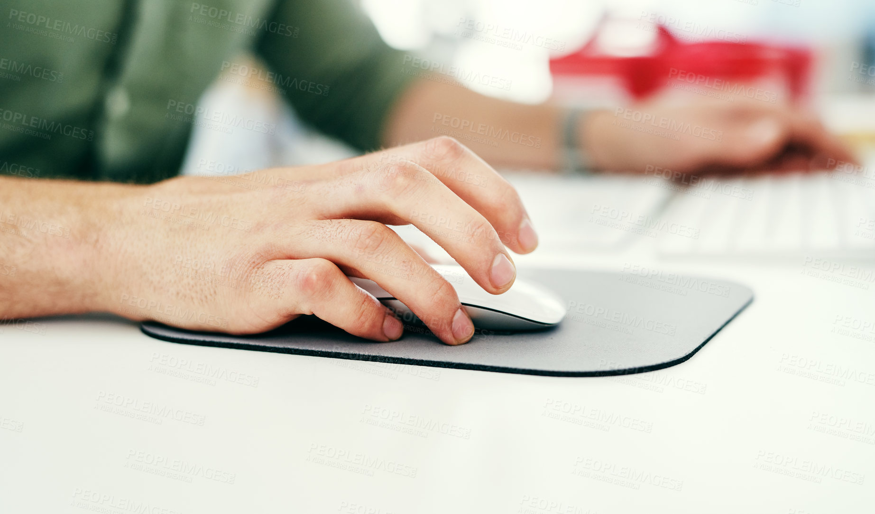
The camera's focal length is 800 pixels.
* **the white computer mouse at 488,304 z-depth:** 31 cm.
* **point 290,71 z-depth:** 74 cm.
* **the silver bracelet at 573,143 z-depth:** 65 cm.
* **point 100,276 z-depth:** 33 cm.
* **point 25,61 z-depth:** 49 cm.
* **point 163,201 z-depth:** 34 cm.
